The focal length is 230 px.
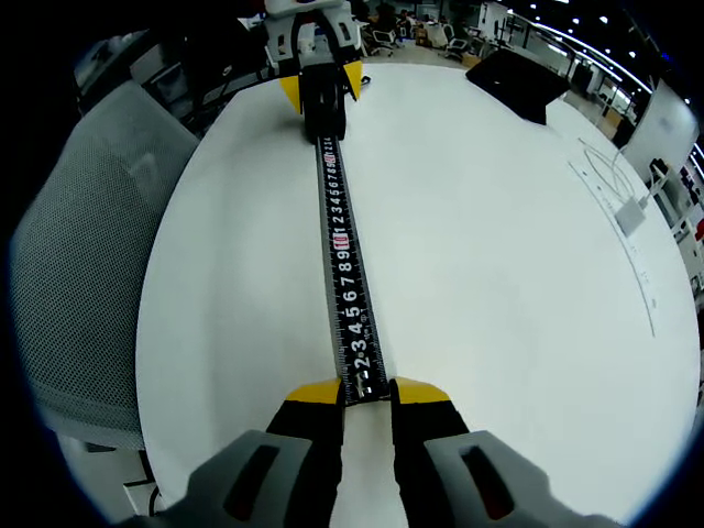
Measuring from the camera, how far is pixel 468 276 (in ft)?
0.501

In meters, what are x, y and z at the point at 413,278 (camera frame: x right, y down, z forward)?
(0.035, 0.006, 0.154)

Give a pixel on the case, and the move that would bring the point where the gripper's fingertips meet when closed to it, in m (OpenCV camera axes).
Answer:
(322, 94), offset (-0.042, -0.235, 0.055)

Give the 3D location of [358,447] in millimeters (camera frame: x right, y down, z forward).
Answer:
(-2, 103, 107)

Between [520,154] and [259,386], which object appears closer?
[259,386]

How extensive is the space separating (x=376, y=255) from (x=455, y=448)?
131 mm

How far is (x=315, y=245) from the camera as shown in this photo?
0.552ft

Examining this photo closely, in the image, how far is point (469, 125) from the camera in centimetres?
25.0

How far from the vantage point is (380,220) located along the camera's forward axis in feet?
0.579

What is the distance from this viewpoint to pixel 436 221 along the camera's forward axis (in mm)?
175

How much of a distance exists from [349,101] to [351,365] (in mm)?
348

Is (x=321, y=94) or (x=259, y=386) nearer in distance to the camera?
(x=259, y=386)

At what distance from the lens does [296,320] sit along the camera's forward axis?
14.3cm

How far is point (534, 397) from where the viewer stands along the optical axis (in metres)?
0.110

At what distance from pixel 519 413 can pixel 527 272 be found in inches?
4.23

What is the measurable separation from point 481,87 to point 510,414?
0.579m

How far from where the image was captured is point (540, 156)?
0.228m
